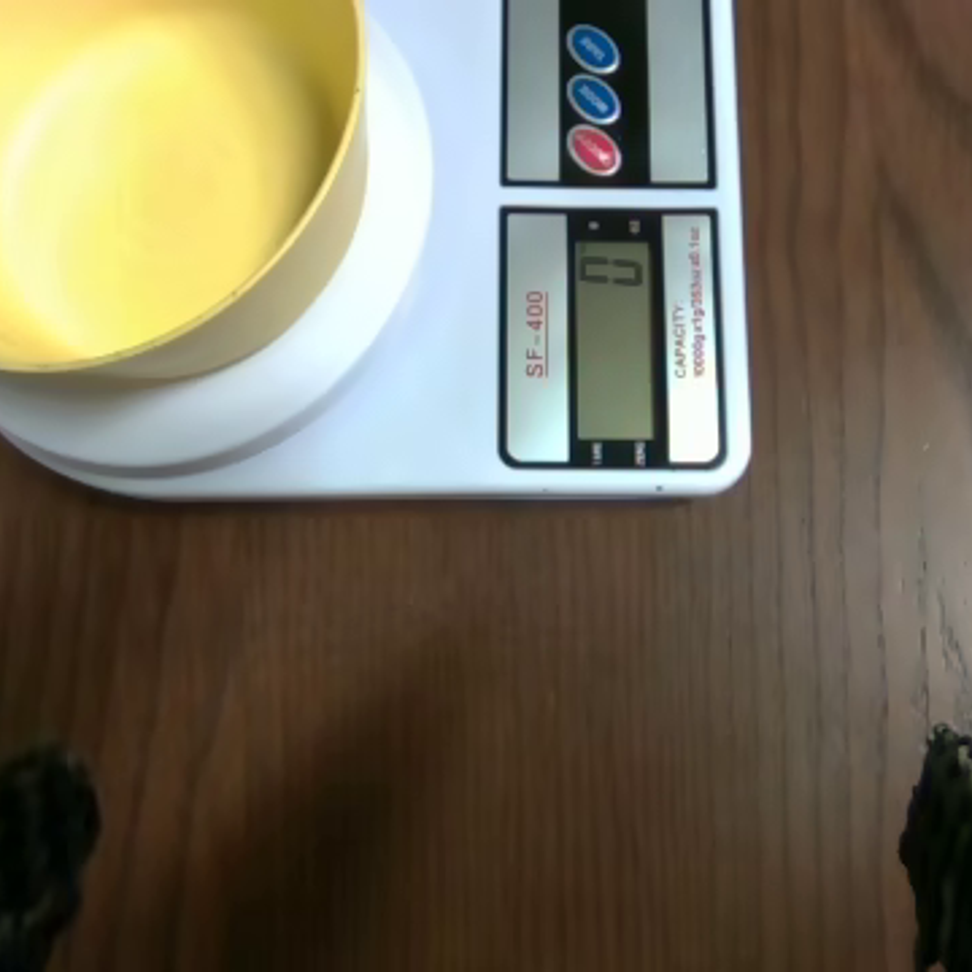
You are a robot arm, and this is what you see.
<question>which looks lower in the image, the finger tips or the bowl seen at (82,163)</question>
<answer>The finger tips.</answer>
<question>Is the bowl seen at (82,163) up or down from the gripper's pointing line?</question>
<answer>Up.</answer>
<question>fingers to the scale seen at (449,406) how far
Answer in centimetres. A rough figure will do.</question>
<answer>13 centimetres.</answer>
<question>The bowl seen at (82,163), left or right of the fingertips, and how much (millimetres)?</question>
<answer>105 millimetres to the left.</answer>
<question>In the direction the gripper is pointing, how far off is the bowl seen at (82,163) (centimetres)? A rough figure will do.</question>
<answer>16 centimetres.</answer>
